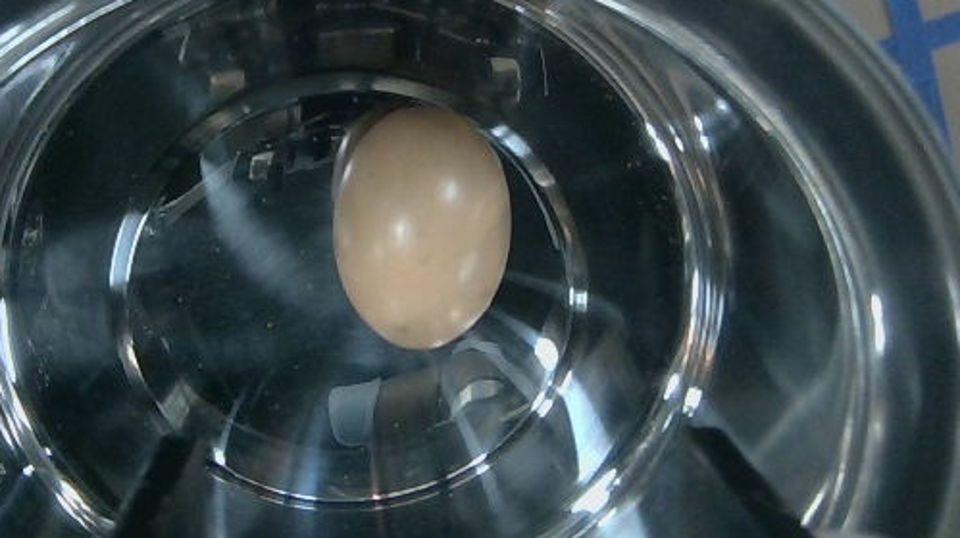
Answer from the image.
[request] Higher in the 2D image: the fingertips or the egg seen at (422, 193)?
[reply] the egg seen at (422, 193)
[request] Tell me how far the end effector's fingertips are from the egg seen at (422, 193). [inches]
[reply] 3.4
